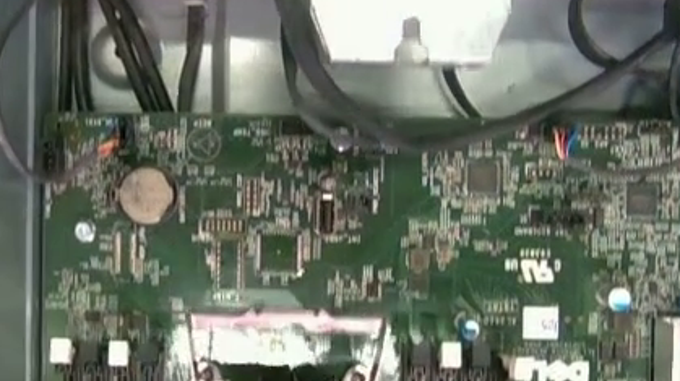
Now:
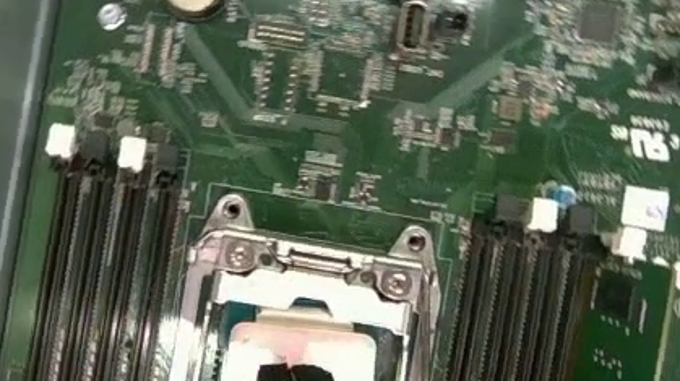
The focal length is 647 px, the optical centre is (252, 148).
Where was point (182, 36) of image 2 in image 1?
[144, 239]
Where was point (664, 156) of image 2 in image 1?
[550, 278]
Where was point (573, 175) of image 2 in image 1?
[478, 305]
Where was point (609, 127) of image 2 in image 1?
[502, 261]
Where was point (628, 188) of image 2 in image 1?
[525, 309]
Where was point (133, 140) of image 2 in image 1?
[118, 344]
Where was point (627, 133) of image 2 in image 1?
[517, 264]
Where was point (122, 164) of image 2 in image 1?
[112, 363]
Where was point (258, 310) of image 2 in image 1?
out of view
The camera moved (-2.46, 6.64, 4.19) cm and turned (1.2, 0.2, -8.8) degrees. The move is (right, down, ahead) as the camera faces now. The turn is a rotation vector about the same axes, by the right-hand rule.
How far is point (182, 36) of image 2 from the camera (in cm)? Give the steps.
Match in image 1: (144, 239)
Lens distortion: small
Without the rotation = (144, 239) rotated by (-1.2, -0.2, 8.8) degrees = (128, 235)
Parallax in y = 235 − 36 = 199 px
Pixels from centre = 235 − 148 = 87 px
Depth = (focal length × move down − pixels from centre × move ahead) / parallax = (647 × 6.64 − 87 × 4.19) / 199 = (4296.08 − 364.53) / 199 = 3931.55 / 199 = 19.8 cm
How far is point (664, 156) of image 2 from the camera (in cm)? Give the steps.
Match in image 1: (550, 278)
Lens distortion: small
Without the rotation = (550, 278) rotated by (-1.2, -0.2, 8.8) degrees = (524, 336)
Parallax in y = 336 − 156 = 180 px
Pixels from centre = 336 − 148 = 188 px
Depth = (focal length × move down − pixels from centre × move ahead) / parallax = (647 × 6.64 − 188 × 4.19) / 180 = (4296.08 − 787.72) / 180 = 3508.36 / 180 = 19.5 cm
